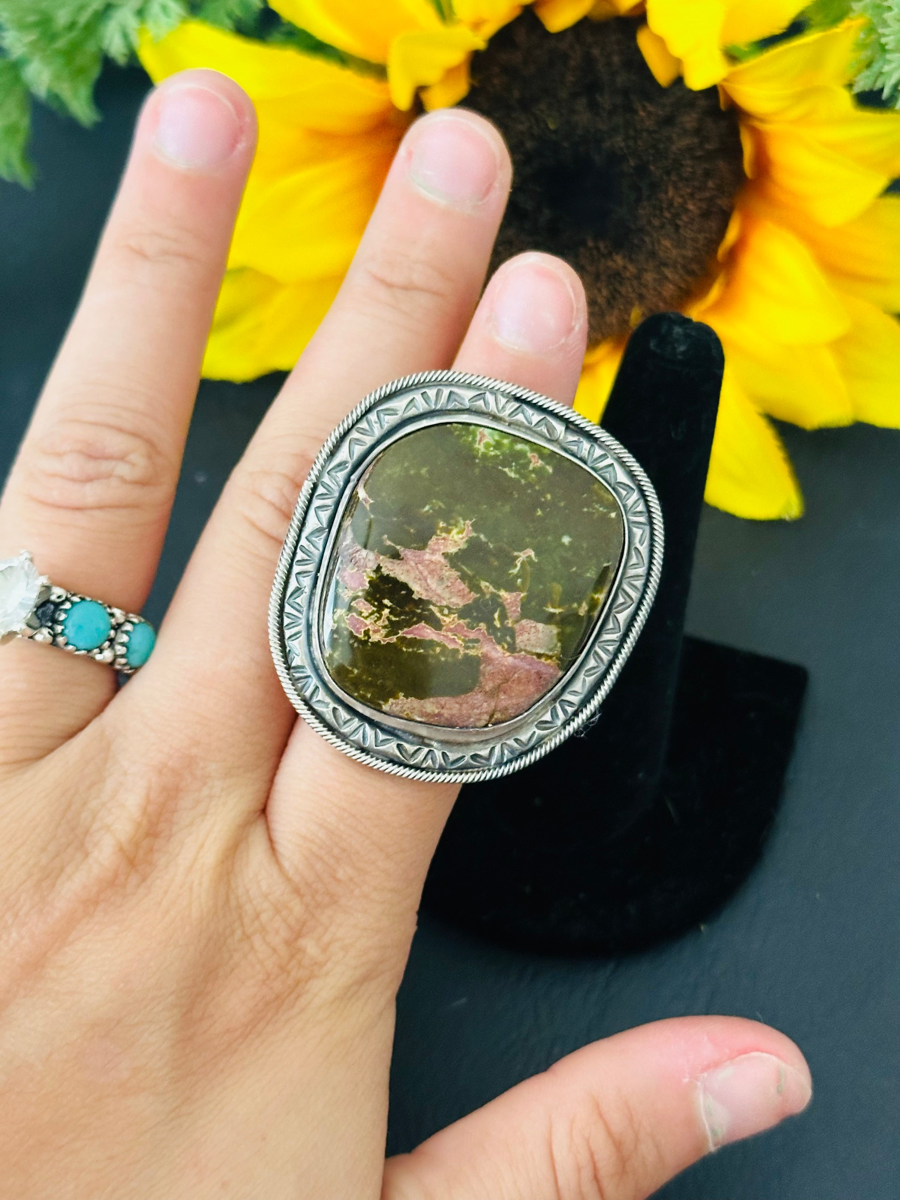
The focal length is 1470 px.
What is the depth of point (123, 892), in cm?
16.5
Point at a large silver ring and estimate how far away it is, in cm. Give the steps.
Location: (463, 576)
Edges: (359, 760), (560, 407)
Apparent size = √((560 - 359)² + (760 - 407)²) = 406 px
Real size ≈ 4.3 cm
Depth = focal length · real size / apparent size = 1470 · 4.3 / 406 = 15.6 cm
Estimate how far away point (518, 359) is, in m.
0.165
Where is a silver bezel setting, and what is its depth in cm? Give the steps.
Location: (316, 558)
Edges: (377, 767), (535, 393)
Apparent size = √((535 - 377)² + (767 - 393)²) = 406 px
Real size ≈ 4.3 cm
Depth = focal length · real size / apparent size = 1470 · 4.3 / 406 = 15.6 cm
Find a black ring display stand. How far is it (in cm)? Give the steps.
Location: (649, 736)
Edges: (582, 952), (712, 332)
Apparent size = √((712 - 582)² + (952 - 332)²) = 633 px
Real size ≈ 8.2 cm
Depth = focal length · real size / apparent size = 1470 · 8.2 / 633 = 19.0 cm
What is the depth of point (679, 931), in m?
0.192
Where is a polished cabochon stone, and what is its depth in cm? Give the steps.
Location: (466, 575)
Edges: (365, 704), (564, 455)
Apparent size = √((564 - 365)² + (704 - 455)²) = 319 px
Real size ≈ 3.3 cm
Depth = focal length · real size / apparent size = 1470 · 3.3 / 319 = 15.2 cm
